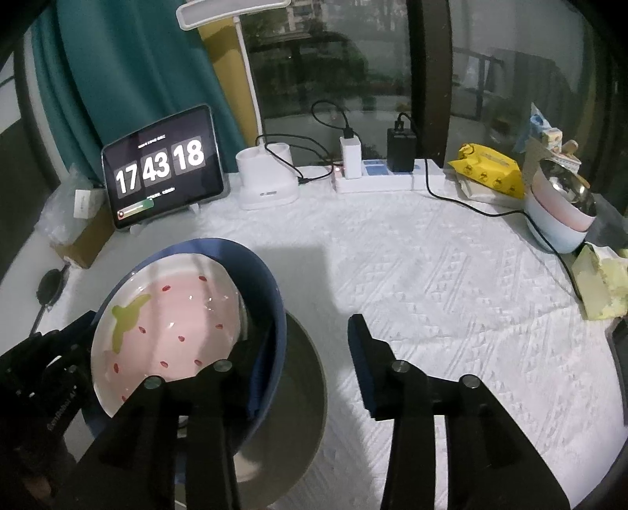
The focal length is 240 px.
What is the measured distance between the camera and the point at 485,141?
0.477 m

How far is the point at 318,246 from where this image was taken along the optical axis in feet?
0.970

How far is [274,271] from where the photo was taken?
0.276 meters

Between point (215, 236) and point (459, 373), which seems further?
point (215, 236)

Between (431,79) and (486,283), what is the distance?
39.7 centimetres

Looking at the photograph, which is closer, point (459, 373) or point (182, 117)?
point (459, 373)

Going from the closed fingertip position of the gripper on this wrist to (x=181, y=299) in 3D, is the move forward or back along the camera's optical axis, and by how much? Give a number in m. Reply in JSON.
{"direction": "forward", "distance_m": 0.029}

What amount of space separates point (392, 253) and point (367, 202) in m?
0.108

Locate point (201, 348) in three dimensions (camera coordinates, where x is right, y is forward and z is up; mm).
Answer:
(-82, 157, -69)

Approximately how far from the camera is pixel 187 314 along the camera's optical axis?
0.527 feet

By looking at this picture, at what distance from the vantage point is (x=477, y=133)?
46.5cm

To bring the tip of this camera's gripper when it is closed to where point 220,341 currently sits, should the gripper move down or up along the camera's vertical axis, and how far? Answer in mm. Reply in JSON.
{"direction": "down", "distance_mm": 24}

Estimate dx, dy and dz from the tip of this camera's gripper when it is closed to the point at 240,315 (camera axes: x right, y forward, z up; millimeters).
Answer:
(-38, -10, 6)

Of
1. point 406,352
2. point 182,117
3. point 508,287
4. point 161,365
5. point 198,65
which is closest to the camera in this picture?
point 161,365

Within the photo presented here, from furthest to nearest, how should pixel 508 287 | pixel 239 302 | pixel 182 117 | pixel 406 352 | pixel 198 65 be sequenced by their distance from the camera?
pixel 182 117
pixel 198 65
pixel 508 287
pixel 406 352
pixel 239 302

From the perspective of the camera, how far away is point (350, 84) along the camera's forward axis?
43.4 cm

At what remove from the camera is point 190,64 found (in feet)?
0.854

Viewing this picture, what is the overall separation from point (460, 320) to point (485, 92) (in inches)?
22.23

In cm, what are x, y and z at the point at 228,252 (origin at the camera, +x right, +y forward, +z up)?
(-5.4, 15.2, 0.2)

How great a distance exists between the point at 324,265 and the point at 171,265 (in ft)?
0.546

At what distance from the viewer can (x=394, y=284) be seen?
0.797 ft

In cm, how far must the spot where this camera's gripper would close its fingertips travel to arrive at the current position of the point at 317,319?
10.1

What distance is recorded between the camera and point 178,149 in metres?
0.351

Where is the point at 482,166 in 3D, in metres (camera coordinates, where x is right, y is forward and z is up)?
(0.275, 0.298, 0.144)

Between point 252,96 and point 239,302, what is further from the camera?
point 252,96

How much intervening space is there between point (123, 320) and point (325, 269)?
208 mm

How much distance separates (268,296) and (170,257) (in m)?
0.088
